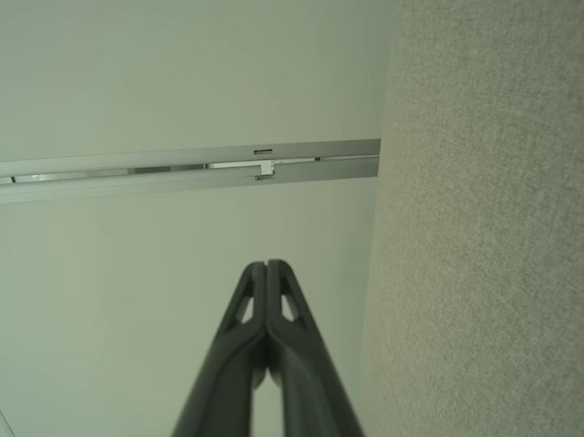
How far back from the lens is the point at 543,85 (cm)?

17.9 centimeters

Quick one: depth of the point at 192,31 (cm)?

61.7 centimeters

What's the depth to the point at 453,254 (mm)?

251 millimeters

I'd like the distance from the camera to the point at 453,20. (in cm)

24.9 centimeters

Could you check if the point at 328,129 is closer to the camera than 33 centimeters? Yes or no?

No

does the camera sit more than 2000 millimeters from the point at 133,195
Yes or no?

No

